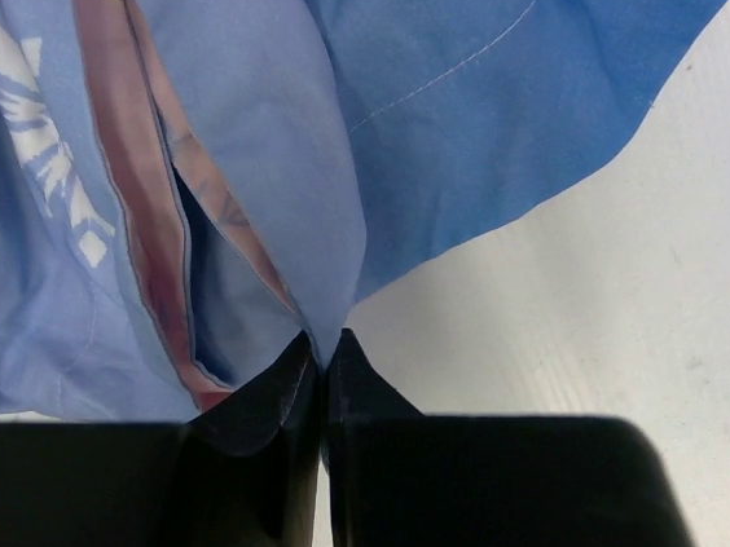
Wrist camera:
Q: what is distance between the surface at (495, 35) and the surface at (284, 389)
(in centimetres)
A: Roughly 9.6 cm.
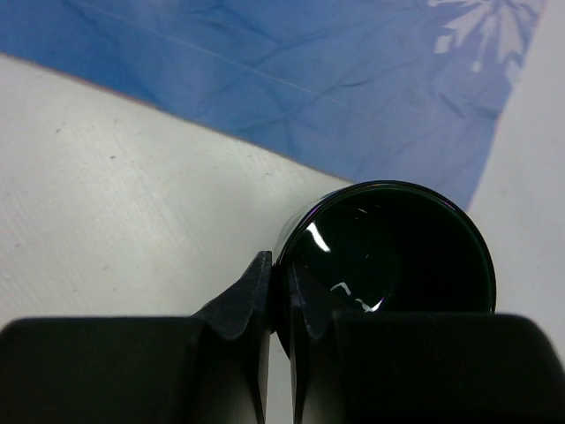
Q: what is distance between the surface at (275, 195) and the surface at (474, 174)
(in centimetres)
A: Roughly 15.0 cm.
